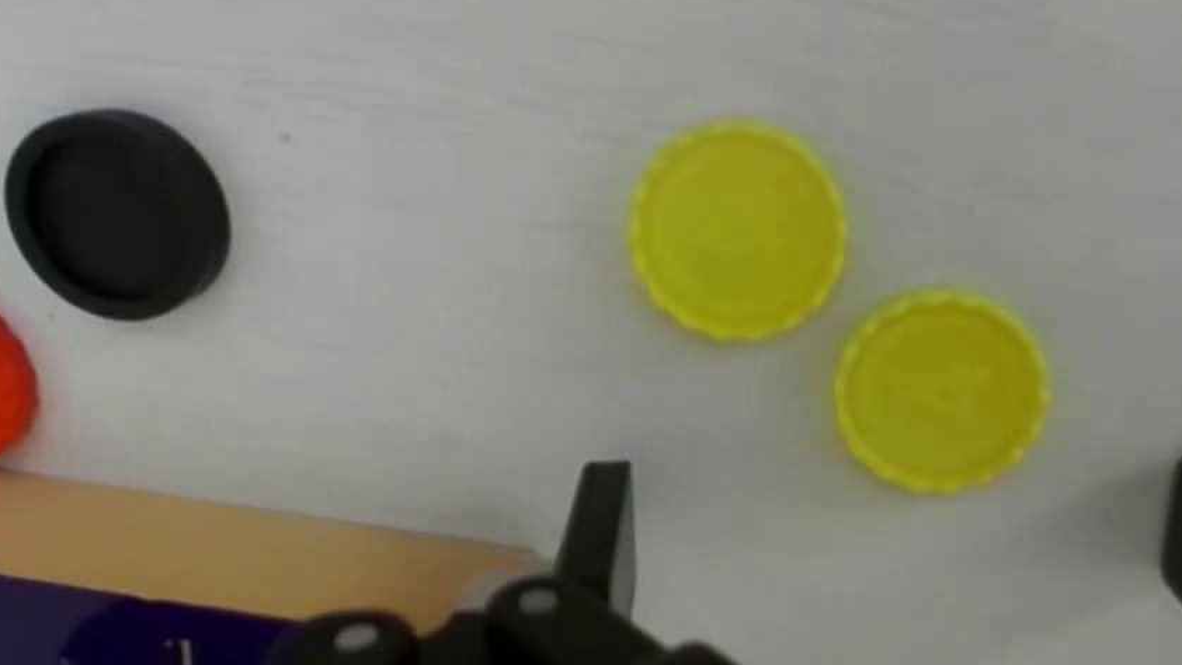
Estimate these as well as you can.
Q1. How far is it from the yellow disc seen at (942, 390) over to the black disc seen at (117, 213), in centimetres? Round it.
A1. About 13 cm

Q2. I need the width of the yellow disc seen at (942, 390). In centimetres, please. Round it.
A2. About 3 cm

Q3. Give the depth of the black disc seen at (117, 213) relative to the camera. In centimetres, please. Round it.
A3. About 16 cm

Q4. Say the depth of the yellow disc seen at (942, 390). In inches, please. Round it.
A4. About 6 in

